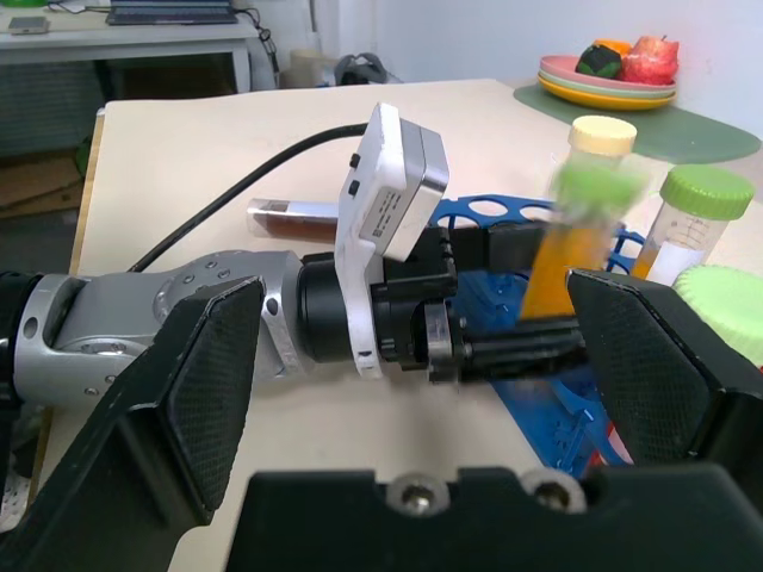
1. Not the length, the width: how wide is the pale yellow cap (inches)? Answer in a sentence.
For the pale yellow cap, the width is 1.3 inches.
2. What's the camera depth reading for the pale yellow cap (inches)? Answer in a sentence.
Looking through the camera, the pale yellow cap is about 10.0 inches away.
